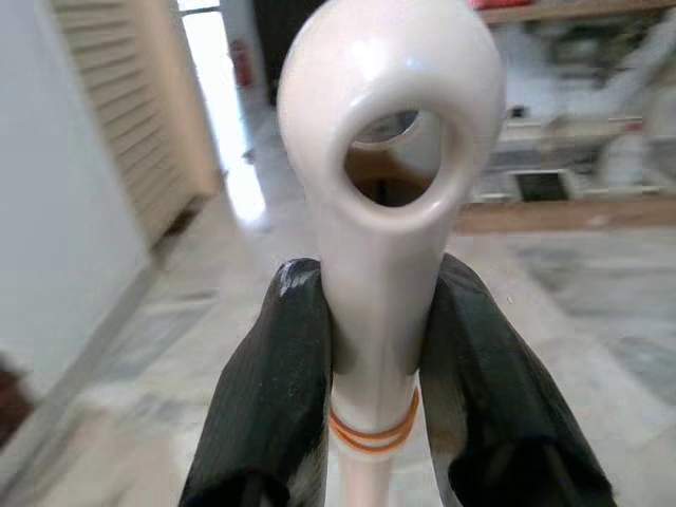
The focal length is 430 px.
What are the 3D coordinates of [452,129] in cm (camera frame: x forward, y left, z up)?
(6.0, -1.6, 1.7)

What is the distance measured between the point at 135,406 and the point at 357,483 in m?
1.03

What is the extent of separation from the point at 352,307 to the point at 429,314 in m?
0.02

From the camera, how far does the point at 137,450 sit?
2.922 feet

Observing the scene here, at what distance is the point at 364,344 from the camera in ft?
0.27

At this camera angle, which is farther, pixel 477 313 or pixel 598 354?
pixel 598 354

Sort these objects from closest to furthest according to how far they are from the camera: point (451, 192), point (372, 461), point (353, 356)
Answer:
point (451, 192), point (353, 356), point (372, 461)

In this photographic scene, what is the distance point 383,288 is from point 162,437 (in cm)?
100.4

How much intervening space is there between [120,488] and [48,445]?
0.23 meters

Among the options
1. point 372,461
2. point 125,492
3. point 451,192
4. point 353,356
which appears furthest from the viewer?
point 125,492

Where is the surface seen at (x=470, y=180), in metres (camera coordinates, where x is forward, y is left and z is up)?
(0.065, -0.019, 0.011)

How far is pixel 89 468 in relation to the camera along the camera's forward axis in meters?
0.87

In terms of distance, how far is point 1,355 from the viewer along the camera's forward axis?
85.5 cm

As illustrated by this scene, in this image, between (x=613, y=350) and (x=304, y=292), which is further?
(x=613, y=350)

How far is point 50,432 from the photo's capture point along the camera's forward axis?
3.094ft

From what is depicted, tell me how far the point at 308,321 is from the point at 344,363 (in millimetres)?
24

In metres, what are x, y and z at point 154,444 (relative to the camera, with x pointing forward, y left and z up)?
(0.900, 0.394, -0.406)

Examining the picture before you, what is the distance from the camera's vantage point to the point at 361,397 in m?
0.10

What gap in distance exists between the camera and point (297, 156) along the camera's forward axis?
6.1cm

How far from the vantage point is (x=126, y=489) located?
0.83m

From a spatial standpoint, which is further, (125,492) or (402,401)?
(125,492)

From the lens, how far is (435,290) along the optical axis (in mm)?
79
